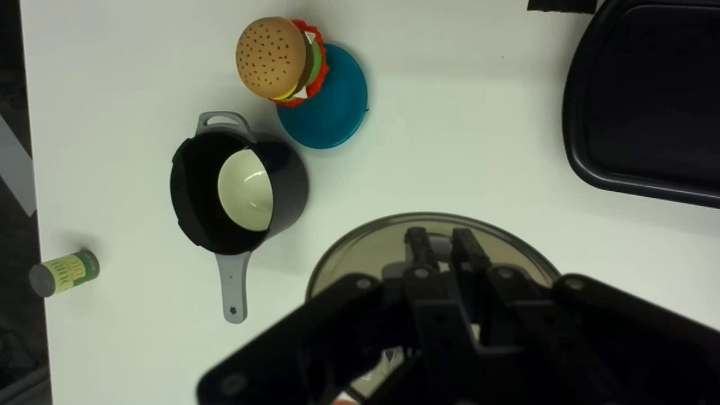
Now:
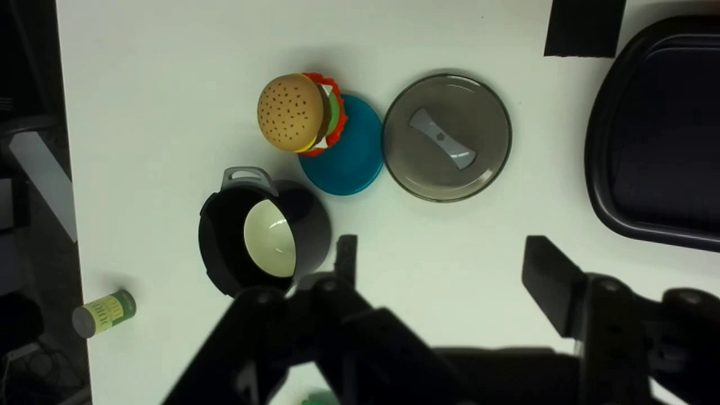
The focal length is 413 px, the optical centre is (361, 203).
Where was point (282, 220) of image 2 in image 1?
[260, 171]
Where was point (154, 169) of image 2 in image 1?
[123, 120]
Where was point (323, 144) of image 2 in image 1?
[302, 94]
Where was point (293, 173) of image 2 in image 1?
[271, 126]
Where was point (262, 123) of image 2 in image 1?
[241, 66]
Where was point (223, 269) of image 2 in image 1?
[195, 221]
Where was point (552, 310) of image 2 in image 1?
on the gripper
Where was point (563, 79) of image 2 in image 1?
[543, 34]
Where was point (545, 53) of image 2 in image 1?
[529, 7]
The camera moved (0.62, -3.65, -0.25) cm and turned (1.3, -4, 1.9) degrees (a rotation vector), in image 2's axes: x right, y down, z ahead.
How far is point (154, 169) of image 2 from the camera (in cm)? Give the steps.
Match in image 1: (123, 120)
Lens distortion: small
Corrected for the turn = (123, 120) rotated by (-1.3, 4, -1.9) degrees = (159, 140)
Disparity in y = 140 - 169 = -29 px
Pixels from centre = 140 - 203 = -63 px
Depth = (focal length · move down - pixels from centre · move ahead) / disparity = (413 · (-3.65) - (-63) · (-0.25)) / (-29) = (-1507.45 - 15.75) / (-29) = -1523.2 / (-29) = 52.5 cm
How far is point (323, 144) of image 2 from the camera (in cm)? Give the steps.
Match in image 1: (302, 94)
Lens distortion: small
Corrected for the turn = (302, 94) rotated by (-1.3, 4, -1.9) degrees = (328, 106)
Disparity in y = 106 - 144 = -38 px
Pixels from centre = 106 - 203 = -97 px
Depth = (focal length · move down - pixels from centre · move ahead) / disparity = (413 · (-3.65) - (-97) · (-0.25)) / (-38) = (-1507.45 - 24.25) / (-38) = -1531.7 / (-38) = 40.3 cm
